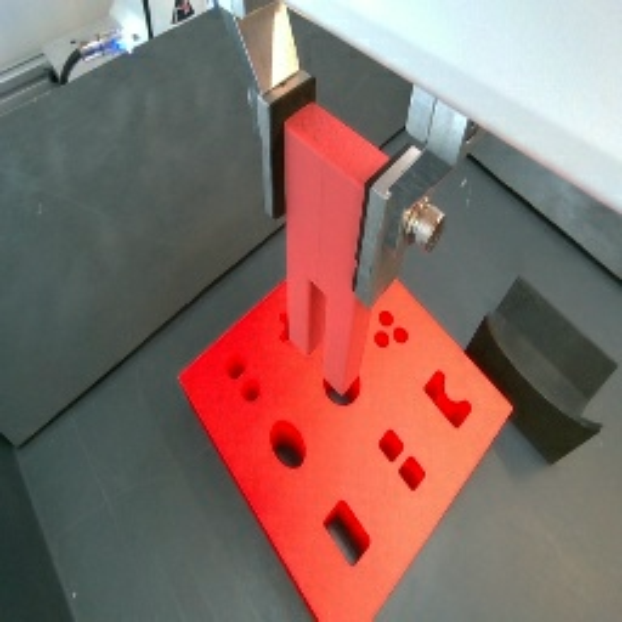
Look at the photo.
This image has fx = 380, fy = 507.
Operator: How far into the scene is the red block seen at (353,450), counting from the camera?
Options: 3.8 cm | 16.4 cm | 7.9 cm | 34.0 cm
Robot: 34.0 cm
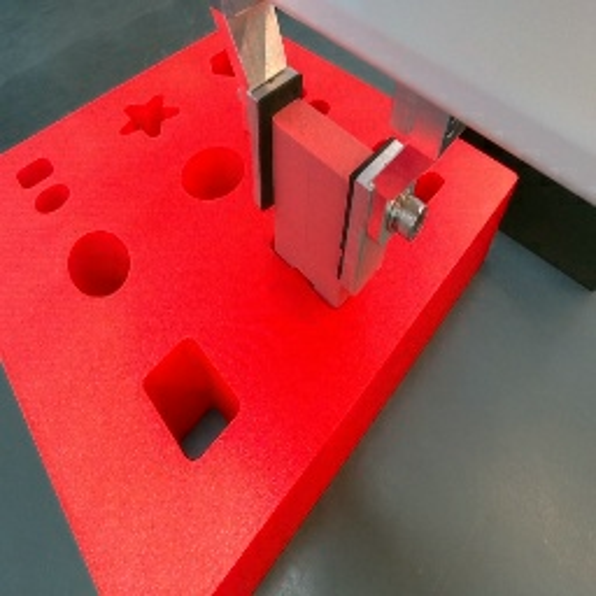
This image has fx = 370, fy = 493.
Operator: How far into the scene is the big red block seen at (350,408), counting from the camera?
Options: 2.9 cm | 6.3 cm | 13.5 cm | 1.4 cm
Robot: 13.5 cm
